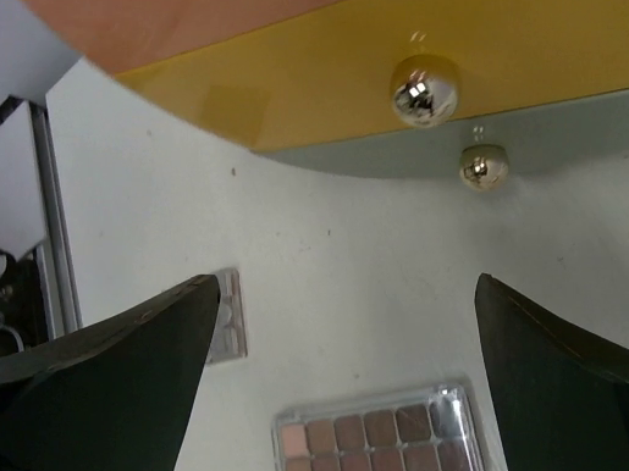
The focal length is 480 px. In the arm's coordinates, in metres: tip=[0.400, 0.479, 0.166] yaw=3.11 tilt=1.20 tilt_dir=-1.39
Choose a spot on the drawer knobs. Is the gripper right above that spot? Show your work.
Drawer knobs: at (424, 93)
Where the gripper would land: (470, 319)
Gap right in the picture: about 0.029 m, after correcting for the viewing angle (in raw pixels, the point is left of the landing spot)
Gap up in the picture: about 0.056 m
Picture right, in the arm's axes = (cos(yaw), sin(yaw)) = (cos(3.11), sin(3.11)) = (-1.000, 0.032)
Picture up, in the arm's axes = (-sin(yaw), cos(yaw)) = (-0.032, -1.000)
Move = gap right * picture right + gap up * picture up = 0.029 * (-1.000, 0.032) + 0.056 * (-0.032, -1.000) = (-0.031, -0.055) m
Goal = tip + move = (0.400, 0.479) + (-0.031, -0.055) = (0.369, 0.424) m
Length of the move = sqrt((-0.031)^2 + (-0.055)^2) = 0.063 m
Lined up (within 0.02 m)? 0.063 >= 0.02, so no
